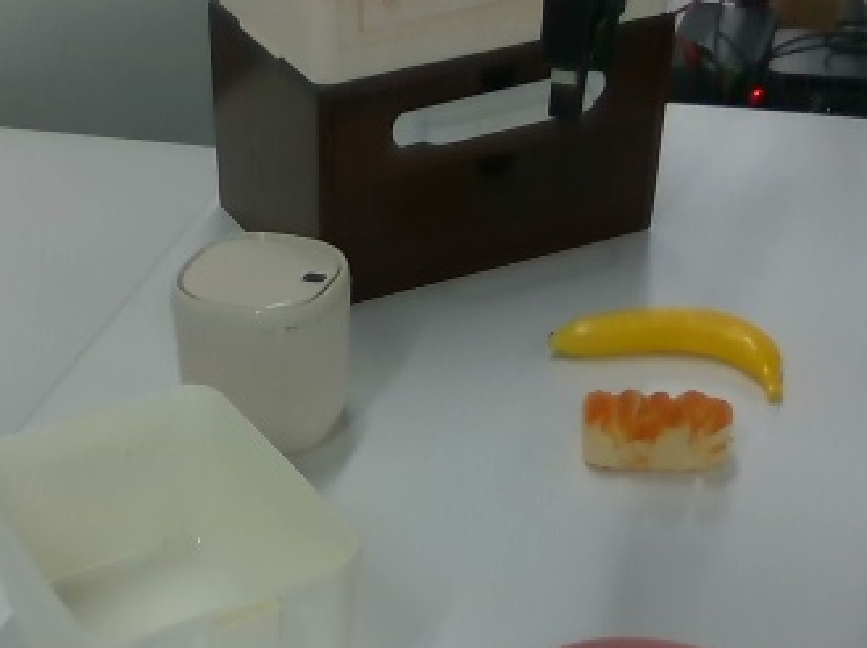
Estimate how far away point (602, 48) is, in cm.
110.1
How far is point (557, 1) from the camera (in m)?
0.988
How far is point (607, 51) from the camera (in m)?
1.101
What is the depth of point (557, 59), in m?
1.012
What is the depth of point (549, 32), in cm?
100.3
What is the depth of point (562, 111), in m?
1.059
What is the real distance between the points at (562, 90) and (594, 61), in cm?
8.5
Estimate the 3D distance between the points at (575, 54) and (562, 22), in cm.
2.2
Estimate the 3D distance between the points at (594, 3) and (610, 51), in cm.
8.1
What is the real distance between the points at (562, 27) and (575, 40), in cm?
1.2
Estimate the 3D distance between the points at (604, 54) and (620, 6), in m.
0.036
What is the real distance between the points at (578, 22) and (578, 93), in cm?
6.4
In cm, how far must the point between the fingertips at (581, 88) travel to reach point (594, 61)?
3.6
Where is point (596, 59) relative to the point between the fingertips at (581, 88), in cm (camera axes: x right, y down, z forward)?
1.6, -2.5, 2.0
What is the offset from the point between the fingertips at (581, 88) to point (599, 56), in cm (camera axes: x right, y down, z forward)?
1.7, -2.7, 1.8
